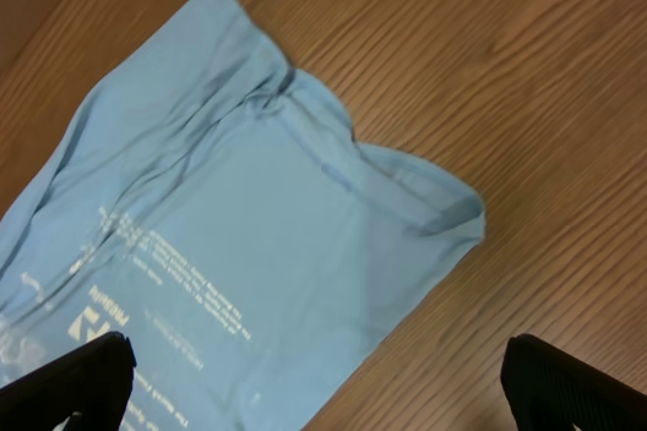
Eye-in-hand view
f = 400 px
Tell me the sideways distance I'd have to cover to line up with the T-shirt at (240, 236). Use meters. -> 0.081 left
How far ahead of the fingertips, along the gripper's axis, is the T-shirt at (240, 236)? Use meters. Just the number. -> 0.290
